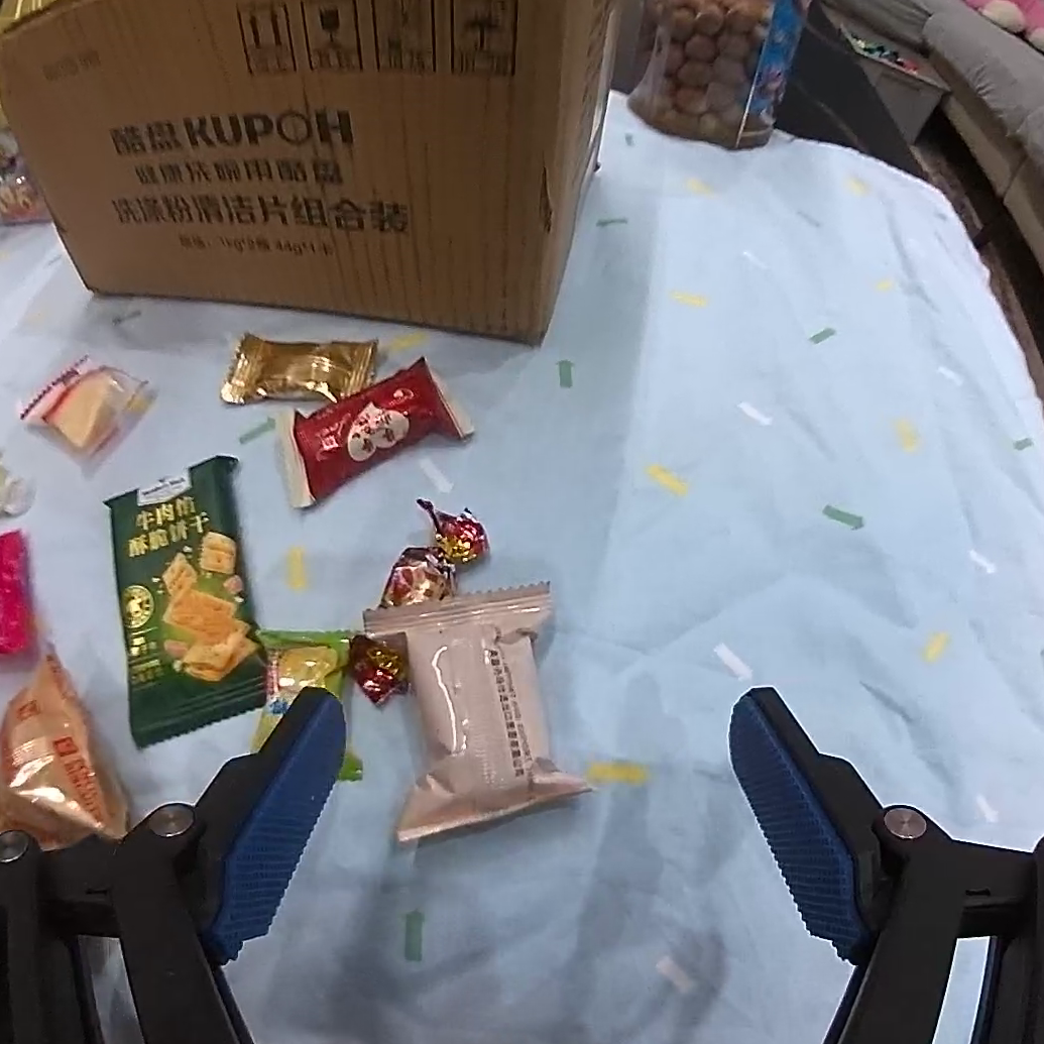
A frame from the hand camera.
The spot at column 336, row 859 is 0.0 centimeters above the table.
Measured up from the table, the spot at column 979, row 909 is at 10.8 centimeters.
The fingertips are 4.2 centimeters off the table.
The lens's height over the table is 17.4 centimeters.
